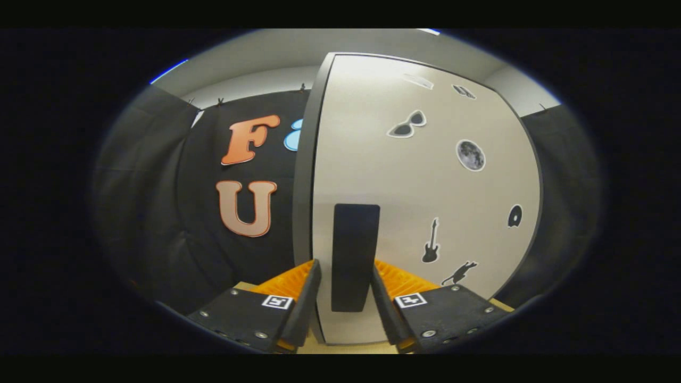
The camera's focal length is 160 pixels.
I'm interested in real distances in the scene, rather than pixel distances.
The vector from the spot at (234, 144) to the spot at (240, 177) has a length of 203 millimeters.
Measured from the camera, the spot at (400, 305) is 63 millimeters away.
The range from the camera to the spot at (217, 185) is 615 millimeters.
The Euclidean distance from the spot at (247, 201) to the spot at (243, 221) measures 113 millimeters.
